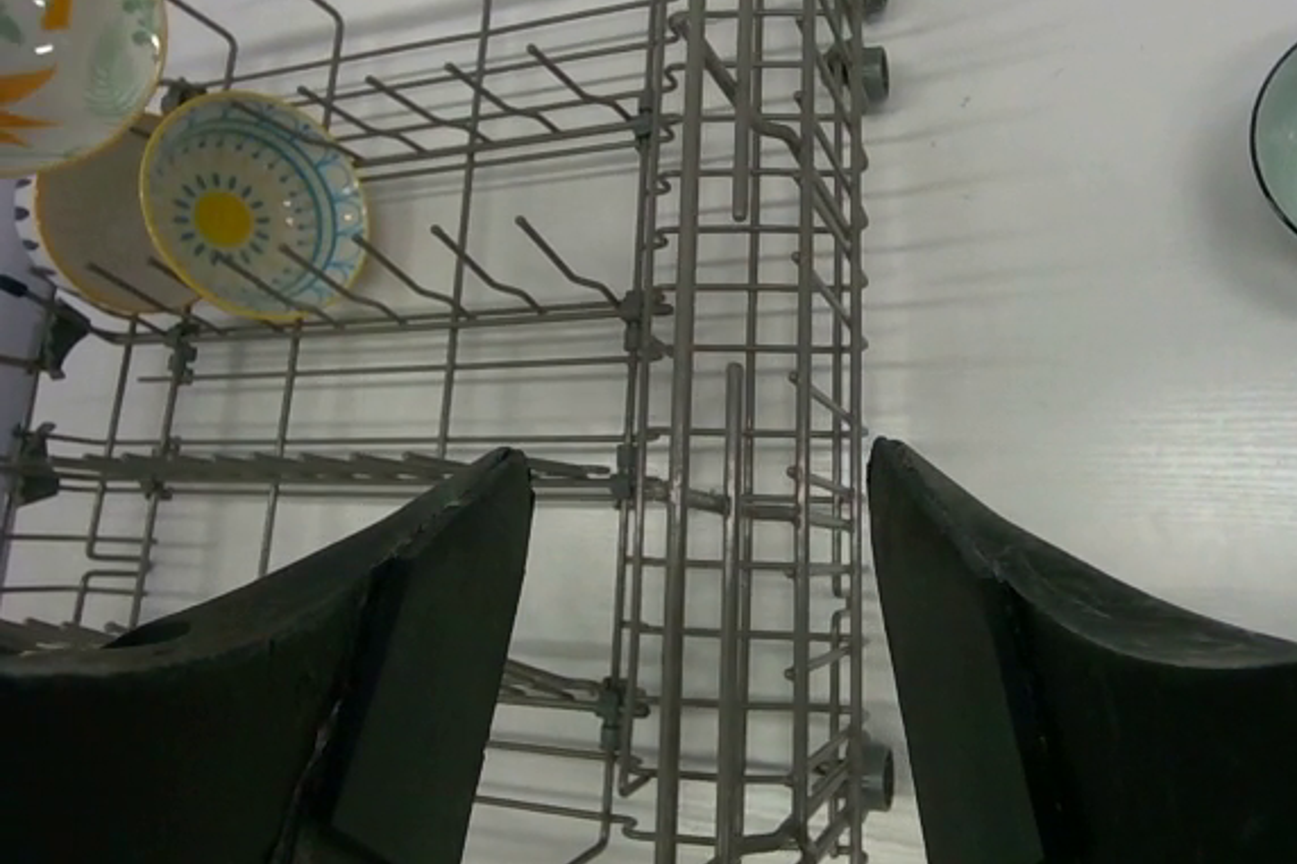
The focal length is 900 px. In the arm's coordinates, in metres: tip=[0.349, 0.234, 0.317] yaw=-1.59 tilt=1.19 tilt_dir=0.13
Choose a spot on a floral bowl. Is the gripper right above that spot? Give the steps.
Floral bowl: at (82, 19)
Where the gripper would land: (934, 561)
Gap right in the picture ~ -0.274 m
Gap up in the picture ~ 0.196 m
Picture right, in the arm's axes = (cos(yaw), sin(yaw)) = (cos(-1.59), sin(-1.59)) = (-0.019, -1.000)
Picture up, in the arm's axes = (-sin(yaw), cos(yaw)) = (1.000, -0.019)
Move = gap right * picture right + gap up * picture up = -0.274 * (-0.019, -1.000) + 0.196 * (1.000, -0.019) = (0.201, 0.270) m
Target = tip + move = (0.349, 0.234) + (0.201, 0.270) = (0.550, 0.504) m
Length of the move = sqrt(0.201**2 + 0.270**2) = 0.337 m
Lined up (within 0.02 m)? 0.337 >= 0.02, so no
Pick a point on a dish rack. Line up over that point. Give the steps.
Dish rack: at (586, 91)
Where the gripper would land: (934, 561)
Gap right in the picture ~ -0.173 m
Gap up in the picture ~ 0.264 m
Picture right, in the arm's axes = (cos(yaw), sin(yaw)) = (cos(-1.59), sin(-1.59)) = (-0.019, -1.000)
Picture up, in the arm's axes = (-sin(yaw), cos(yaw)) = (1.000, -0.019)
Move = gap right * picture right + gap up * picture up = -0.173 * (-0.019, -1.000) + 0.264 * (1.000, -0.019) = (0.267, 0.168) m
Target = tip + move = (0.349, 0.234) + (0.267, 0.168) = (0.616, 0.402) m
Length of the move = sqrt(0.267**2 + 0.168**2) = 0.315 m
Lined up already (within 0.02 m)? 0.315 >= 0.02, so no
